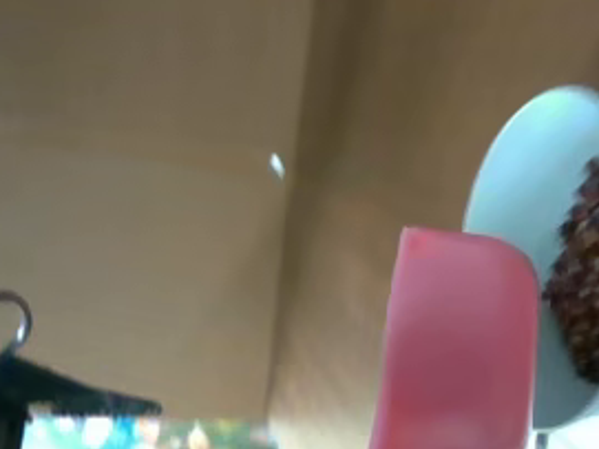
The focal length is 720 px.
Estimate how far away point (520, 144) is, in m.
0.287
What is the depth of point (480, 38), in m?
0.504
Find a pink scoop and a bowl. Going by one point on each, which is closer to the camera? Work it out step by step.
Pink scoop: at (463, 308), depth ≈ 10.6 cm
Bowl: at (564, 131), depth ≈ 27.7 cm
Compare the depths: 10.6 < 27.7
Closer to the camera: pink scoop
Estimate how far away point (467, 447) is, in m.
0.102
